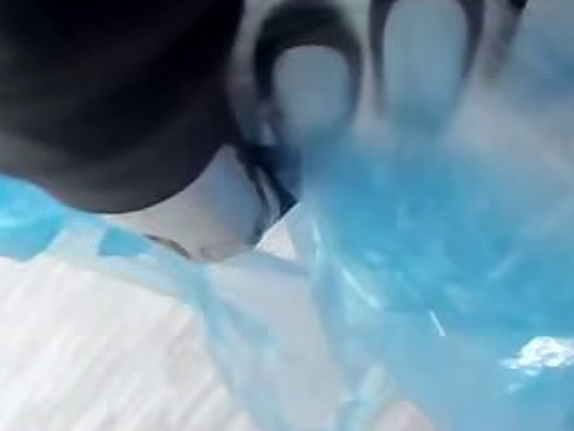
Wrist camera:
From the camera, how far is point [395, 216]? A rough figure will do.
0.09 m

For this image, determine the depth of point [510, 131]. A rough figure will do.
0.08 m

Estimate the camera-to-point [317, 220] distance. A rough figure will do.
0.09 m

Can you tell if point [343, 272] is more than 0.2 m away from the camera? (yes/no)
no

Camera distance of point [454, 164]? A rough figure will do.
0.08 m

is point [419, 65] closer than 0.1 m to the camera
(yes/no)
yes

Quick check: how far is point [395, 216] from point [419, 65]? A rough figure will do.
0.02 m

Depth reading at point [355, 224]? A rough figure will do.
0.09 m

